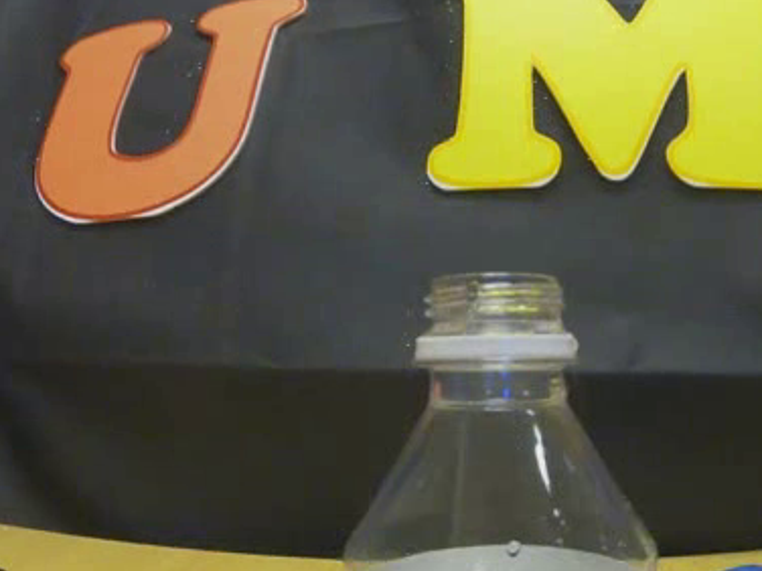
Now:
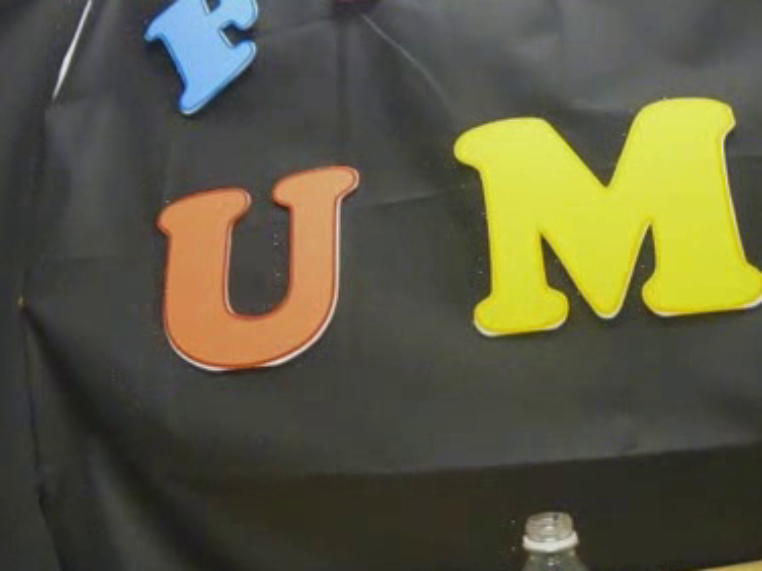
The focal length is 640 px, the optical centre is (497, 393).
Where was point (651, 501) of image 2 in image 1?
[651, 444]
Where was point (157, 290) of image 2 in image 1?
[38, 131]
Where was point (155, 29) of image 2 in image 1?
out of view
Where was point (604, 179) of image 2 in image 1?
[627, 15]
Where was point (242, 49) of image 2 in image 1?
out of view
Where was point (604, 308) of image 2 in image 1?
[612, 166]
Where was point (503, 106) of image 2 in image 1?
out of view
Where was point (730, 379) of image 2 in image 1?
out of view
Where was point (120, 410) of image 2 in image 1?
out of view
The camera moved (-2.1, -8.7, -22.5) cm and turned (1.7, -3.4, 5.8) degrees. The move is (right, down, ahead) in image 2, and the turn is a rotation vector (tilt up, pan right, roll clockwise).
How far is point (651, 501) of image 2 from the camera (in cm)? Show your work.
In image 1: (651, 444)
Lens distortion: too large to triangulate
Depth ≈ 68.0 cm
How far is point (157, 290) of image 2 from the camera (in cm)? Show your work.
In image 1: (38, 131)
Lens distortion: too large to triangulate
Depth ≈ 75.4 cm
